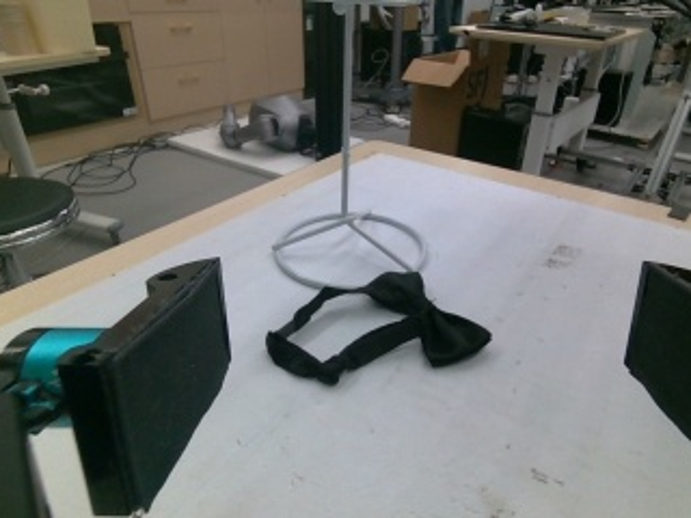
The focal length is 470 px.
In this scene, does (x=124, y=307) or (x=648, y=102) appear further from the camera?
(x=648, y=102)

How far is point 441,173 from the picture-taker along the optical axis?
597mm

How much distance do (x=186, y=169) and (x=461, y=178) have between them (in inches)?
78.92

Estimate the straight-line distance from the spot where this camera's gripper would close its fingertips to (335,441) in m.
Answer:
0.169

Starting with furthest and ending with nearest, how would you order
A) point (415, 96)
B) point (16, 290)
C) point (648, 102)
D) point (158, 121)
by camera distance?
point (648, 102) > point (158, 121) > point (415, 96) > point (16, 290)

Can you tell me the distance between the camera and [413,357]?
309 millimetres

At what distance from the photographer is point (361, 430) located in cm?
25.9

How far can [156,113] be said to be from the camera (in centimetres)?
269.6

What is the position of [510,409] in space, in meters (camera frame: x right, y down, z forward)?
(0.098, 0.089, 0.270)

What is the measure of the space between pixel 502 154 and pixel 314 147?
0.941 meters

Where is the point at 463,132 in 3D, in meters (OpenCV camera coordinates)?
(0.558, -0.597, 2.178)

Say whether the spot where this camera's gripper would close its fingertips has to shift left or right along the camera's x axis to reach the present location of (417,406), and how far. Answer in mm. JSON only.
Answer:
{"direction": "right", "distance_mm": 25}

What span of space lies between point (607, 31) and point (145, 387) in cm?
219.5

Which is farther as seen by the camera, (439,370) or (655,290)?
(439,370)

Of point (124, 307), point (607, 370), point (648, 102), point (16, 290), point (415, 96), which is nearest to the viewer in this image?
point (607, 370)

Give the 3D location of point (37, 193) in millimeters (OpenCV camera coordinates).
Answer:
(-676, -146, 1080)

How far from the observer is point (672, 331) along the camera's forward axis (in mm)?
79

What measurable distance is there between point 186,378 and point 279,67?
341.9cm

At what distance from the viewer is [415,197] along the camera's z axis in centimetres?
53.4

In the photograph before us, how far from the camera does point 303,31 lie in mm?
3256

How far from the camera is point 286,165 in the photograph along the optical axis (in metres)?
2.299

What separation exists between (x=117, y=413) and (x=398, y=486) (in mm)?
202

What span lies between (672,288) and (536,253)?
0.368 m

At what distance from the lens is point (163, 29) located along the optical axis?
8.380ft

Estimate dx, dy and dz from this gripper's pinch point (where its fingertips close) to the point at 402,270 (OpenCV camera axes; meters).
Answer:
(0.032, 0.003, 0.288)

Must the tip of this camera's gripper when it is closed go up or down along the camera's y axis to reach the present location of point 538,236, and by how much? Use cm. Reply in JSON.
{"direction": "up", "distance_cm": 3.0}

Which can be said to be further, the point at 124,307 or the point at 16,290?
the point at 16,290
